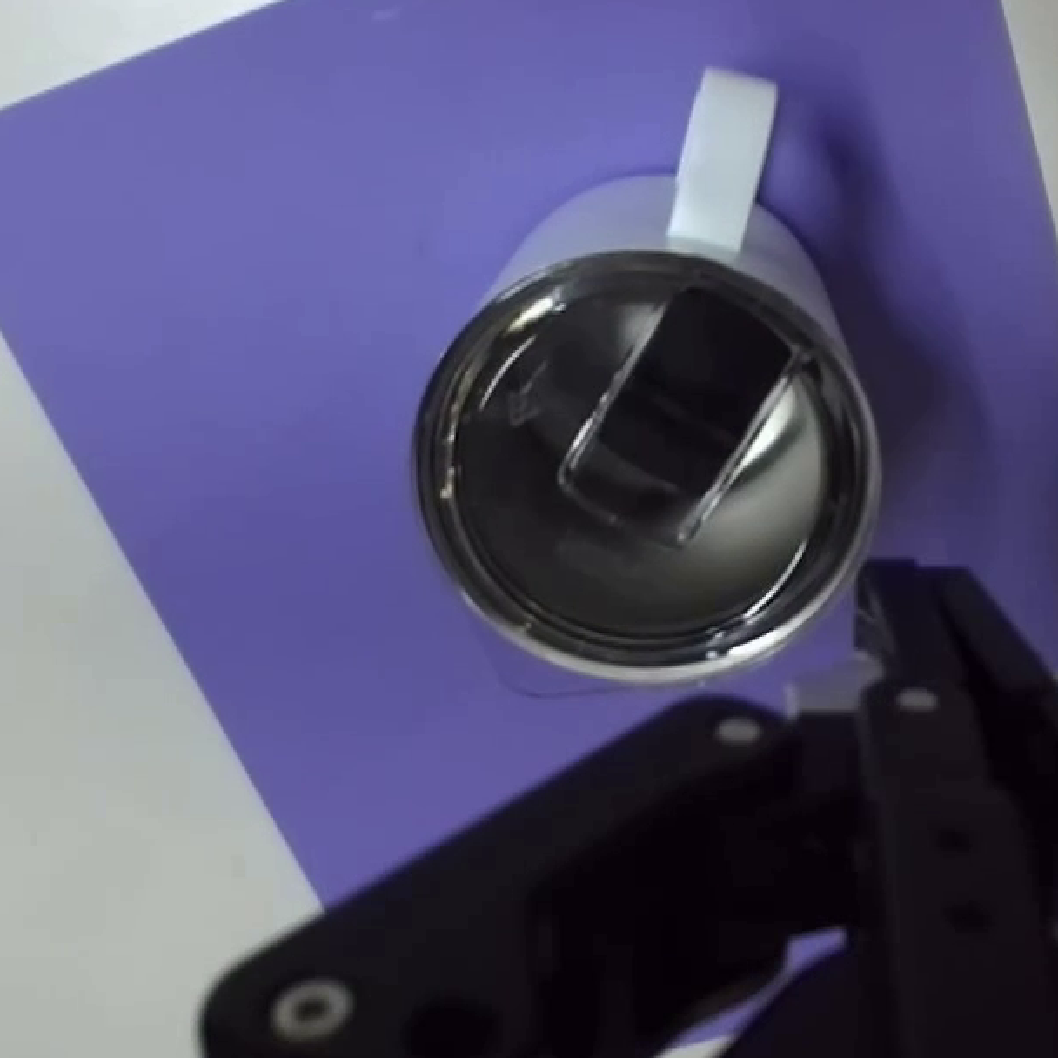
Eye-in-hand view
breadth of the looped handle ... 15 millimeters
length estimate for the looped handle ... 31 millimeters
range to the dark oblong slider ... 235 millimeters
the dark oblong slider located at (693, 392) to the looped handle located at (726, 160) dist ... 42 millimeters
